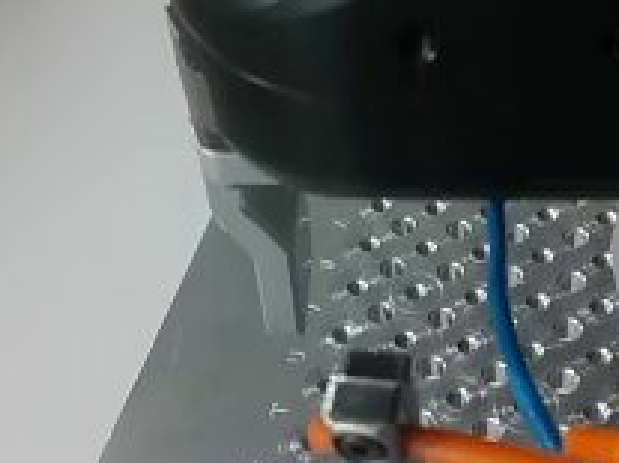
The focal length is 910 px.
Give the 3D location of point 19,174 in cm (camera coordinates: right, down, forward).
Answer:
(-46.4, -9.1, 152.4)

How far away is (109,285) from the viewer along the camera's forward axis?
1.333m

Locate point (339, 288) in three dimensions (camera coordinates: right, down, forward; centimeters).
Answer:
(1.0, 1.9, 29.9)

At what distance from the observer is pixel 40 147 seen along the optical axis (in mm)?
1562

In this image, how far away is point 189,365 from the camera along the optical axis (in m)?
0.290

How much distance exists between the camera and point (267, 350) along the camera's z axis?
0.939 ft

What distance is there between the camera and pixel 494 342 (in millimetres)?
270

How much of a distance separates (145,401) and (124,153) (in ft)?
4.154

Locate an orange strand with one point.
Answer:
(470,455)

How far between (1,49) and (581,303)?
168.4 cm

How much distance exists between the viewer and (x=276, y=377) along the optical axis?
278mm

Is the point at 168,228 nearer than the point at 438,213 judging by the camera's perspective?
No

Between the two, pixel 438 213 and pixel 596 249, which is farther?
pixel 438 213

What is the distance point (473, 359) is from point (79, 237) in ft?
3.957

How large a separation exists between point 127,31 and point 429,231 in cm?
153.6

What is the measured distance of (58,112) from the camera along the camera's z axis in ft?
5.304

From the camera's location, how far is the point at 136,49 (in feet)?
5.599

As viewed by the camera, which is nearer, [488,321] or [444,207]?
[488,321]
